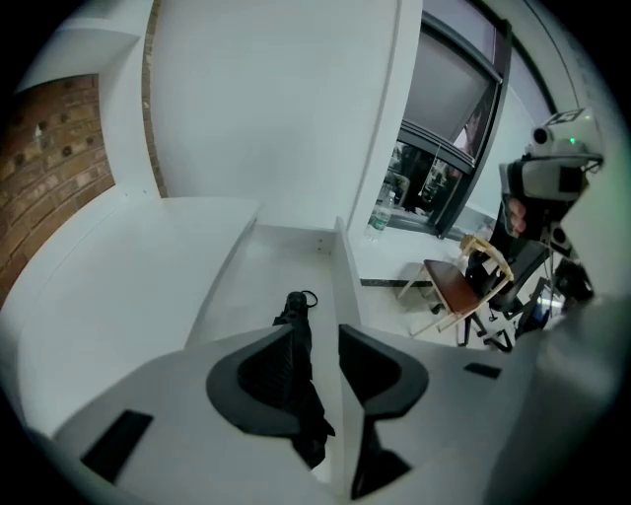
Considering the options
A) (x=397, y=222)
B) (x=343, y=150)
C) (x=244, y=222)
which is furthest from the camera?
(x=397, y=222)

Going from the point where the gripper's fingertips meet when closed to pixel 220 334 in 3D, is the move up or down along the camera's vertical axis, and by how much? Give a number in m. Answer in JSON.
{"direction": "down", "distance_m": 0.102}

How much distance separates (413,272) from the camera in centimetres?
108.5

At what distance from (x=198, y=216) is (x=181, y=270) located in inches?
6.47

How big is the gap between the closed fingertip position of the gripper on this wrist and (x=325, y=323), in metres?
0.201

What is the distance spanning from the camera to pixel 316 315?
30.0cm

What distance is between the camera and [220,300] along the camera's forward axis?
0.927ft

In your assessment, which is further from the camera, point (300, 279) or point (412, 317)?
point (412, 317)

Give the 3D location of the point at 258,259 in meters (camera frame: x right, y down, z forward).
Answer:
(-0.152, 0.020, 0.386)

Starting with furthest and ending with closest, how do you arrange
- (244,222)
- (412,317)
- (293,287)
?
(412,317) → (293,287) → (244,222)

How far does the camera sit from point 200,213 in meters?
0.289

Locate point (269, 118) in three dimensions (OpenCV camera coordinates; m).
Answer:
(-0.178, -0.524, 0.452)

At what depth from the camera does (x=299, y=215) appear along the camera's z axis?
0.752 m

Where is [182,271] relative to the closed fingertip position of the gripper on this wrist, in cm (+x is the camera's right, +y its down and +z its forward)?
(-20.2, -2.5, 6.5)

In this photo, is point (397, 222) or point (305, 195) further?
point (397, 222)

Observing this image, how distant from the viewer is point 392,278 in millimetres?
1134

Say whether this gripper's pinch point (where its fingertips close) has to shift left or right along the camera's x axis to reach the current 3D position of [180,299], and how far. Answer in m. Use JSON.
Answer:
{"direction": "left", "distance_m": 0.177}

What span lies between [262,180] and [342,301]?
62.0 centimetres

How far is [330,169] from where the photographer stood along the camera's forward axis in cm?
60.2

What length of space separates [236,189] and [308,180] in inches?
13.79

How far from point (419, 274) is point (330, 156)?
970 millimetres

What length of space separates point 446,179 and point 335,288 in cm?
145.4

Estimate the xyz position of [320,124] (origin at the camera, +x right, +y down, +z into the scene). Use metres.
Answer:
(0.022, -0.505, 0.480)

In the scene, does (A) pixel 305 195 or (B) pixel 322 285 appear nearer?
(B) pixel 322 285

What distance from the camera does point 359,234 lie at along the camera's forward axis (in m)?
0.836

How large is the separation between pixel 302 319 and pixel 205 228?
250mm

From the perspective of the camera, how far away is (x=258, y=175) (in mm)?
602
